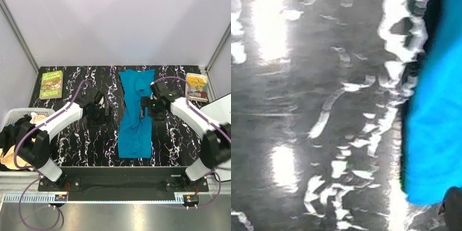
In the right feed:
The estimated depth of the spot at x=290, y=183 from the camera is 11.1 inches.
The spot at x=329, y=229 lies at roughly 12.6 inches from the camera.
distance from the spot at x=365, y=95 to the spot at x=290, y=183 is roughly 3.0 inches
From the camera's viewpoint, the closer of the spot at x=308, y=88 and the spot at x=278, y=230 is the spot at x=308, y=88.
